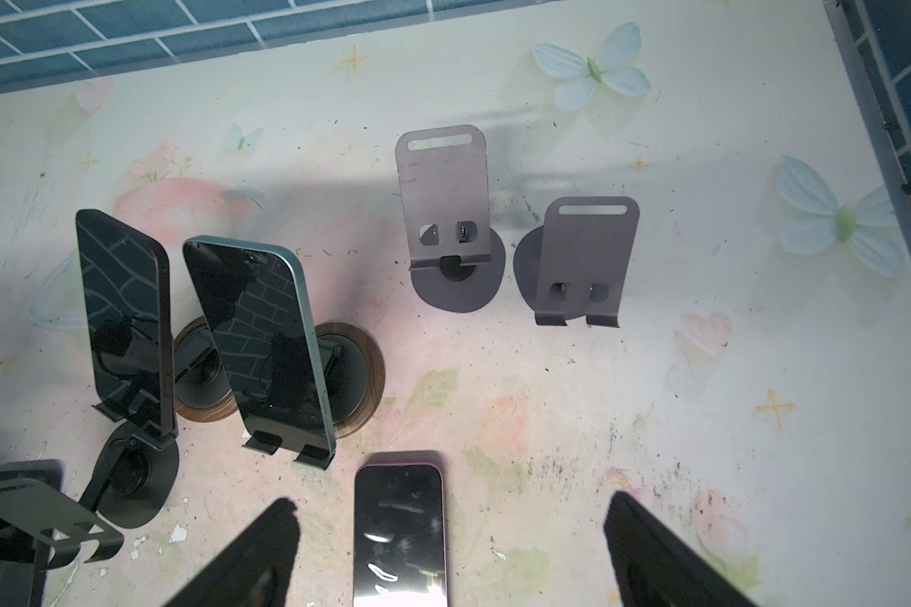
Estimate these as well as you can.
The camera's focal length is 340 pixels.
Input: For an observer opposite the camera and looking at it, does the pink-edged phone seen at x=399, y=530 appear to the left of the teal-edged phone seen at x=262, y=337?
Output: yes
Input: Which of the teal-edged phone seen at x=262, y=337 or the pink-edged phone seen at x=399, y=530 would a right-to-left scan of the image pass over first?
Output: the pink-edged phone
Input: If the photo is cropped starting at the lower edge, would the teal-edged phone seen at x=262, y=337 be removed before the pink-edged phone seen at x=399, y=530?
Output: no
